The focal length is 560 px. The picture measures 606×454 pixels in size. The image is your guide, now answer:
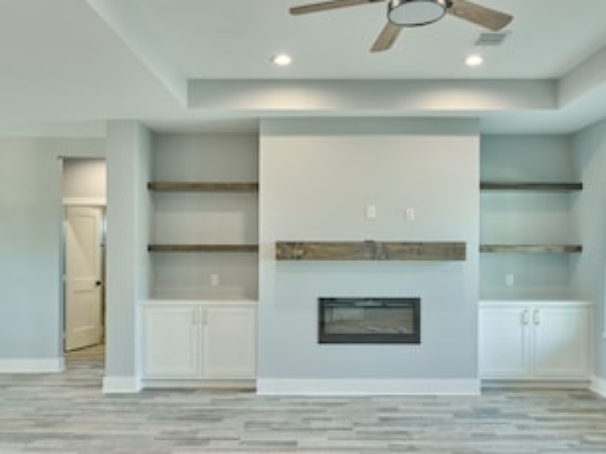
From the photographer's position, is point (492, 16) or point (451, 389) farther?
point (451, 389)

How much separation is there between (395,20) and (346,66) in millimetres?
1855

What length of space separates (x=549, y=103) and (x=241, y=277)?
357 cm

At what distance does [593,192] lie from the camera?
5.69 metres

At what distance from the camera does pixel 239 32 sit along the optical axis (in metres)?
4.02

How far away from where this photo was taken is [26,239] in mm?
6508

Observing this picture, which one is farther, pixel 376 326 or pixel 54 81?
pixel 376 326

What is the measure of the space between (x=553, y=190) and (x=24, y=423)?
5652 millimetres

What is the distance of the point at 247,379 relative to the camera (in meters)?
5.68

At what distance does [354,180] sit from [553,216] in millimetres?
2395

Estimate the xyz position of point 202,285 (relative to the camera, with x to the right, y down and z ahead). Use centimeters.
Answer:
(-112, 66, 619)

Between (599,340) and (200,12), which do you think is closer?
(200,12)

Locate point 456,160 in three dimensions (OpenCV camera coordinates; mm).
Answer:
(1517, -639, 5475)

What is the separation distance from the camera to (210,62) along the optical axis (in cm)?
466

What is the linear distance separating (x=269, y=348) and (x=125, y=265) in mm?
1677

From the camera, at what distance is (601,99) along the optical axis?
4767 mm

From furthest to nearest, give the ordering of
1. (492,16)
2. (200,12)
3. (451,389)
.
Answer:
(451,389) > (200,12) > (492,16)

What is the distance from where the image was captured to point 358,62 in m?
4.64

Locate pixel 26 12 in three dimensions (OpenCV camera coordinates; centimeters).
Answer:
(-148, -114, 307)

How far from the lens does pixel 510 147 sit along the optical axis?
6.23 metres

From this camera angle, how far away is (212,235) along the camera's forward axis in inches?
246

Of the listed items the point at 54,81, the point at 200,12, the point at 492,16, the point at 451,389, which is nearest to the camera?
the point at 492,16

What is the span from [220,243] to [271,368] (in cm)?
155
